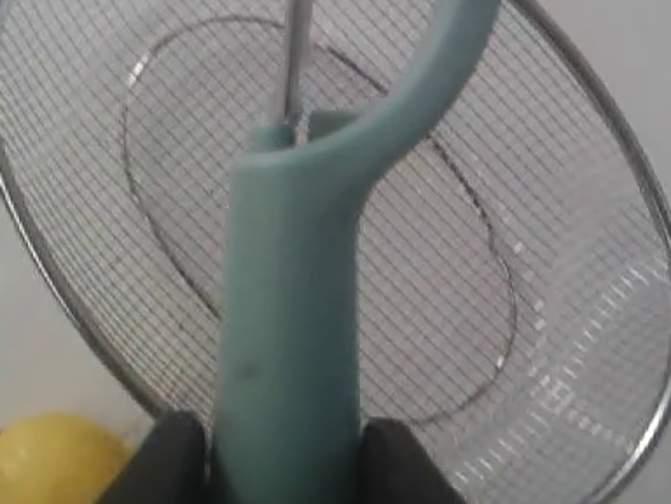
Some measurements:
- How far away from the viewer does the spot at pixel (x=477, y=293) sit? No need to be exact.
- 395 mm.
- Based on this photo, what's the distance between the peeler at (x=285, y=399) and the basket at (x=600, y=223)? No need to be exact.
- 291 mm.
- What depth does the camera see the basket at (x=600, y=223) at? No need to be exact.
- 373 mm.
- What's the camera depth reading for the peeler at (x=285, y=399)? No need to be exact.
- 109 mm.
